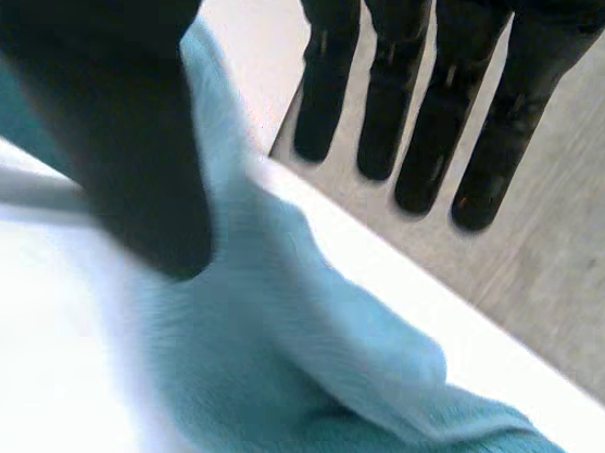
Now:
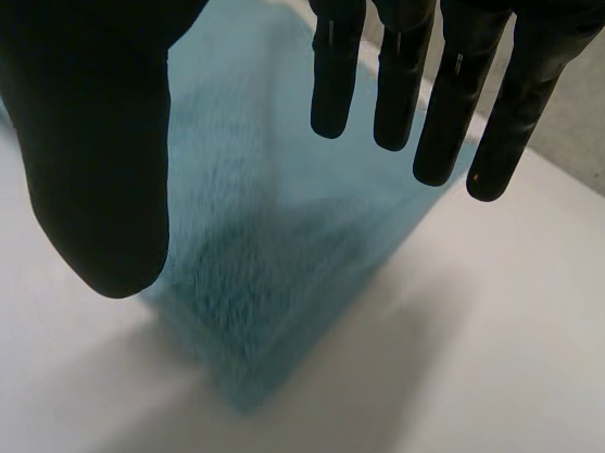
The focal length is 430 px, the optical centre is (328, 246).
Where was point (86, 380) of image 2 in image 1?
out of view
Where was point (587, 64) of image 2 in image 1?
out of view
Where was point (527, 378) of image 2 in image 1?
out of view
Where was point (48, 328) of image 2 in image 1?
out of view
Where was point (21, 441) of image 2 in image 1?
out of view
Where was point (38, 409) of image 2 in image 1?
out of view
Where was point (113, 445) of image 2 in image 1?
out of view
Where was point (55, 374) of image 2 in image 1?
out of view
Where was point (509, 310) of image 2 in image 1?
out of view
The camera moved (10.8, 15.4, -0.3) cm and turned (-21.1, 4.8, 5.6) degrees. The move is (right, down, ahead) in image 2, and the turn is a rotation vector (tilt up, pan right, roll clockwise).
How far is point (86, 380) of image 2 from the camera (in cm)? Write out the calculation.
Match in image 1: out of view, so can't triangulate
Depth ≈ 16.1 cm
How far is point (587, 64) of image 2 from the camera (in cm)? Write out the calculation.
Match in image 1: out of view, so can't triangulate
Depth ≈ 53.1 cm
